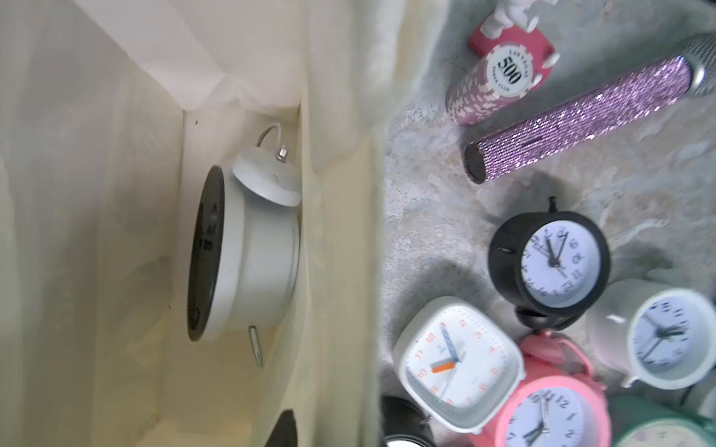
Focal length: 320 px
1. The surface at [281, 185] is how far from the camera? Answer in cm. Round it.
18 centimeters
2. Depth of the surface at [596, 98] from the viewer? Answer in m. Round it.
0.30 meters
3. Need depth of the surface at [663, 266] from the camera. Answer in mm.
348 millimeters
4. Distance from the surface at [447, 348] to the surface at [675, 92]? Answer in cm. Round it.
28 centimeters
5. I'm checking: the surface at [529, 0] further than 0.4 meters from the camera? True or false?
False
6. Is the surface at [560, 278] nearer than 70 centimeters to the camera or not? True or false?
True
